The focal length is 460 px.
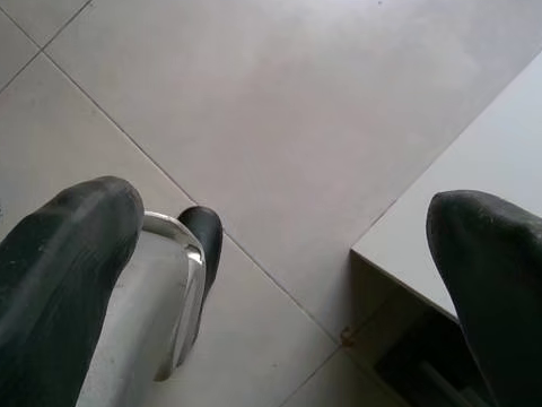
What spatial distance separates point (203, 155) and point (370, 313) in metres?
0.325

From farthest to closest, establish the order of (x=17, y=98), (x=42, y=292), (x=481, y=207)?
(x=17, y=98) > (x=481, y=207) > (x=42, y=292)

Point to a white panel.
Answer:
(513, 169)

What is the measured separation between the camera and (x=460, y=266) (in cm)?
9.3

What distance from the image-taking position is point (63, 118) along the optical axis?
0.610 m

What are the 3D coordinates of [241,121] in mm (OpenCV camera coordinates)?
(-42, -114, 627)

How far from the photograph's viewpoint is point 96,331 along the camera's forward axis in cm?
8.1

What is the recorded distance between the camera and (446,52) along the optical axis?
2.092 feet

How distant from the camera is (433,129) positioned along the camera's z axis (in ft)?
2.119

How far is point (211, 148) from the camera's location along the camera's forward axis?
0.628m

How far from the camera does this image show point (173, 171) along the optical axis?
0.628 m

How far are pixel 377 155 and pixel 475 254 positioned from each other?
1.882 ft

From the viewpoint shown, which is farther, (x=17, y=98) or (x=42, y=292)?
(x=17, y=98)

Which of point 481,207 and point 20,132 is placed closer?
point 481,207

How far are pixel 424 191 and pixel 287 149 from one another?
18.7 centimetres

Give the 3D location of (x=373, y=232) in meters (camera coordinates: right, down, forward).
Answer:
(0.141, 0.039, 0.649)

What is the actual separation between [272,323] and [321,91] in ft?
1.095

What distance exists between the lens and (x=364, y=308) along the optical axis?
0.664 metres
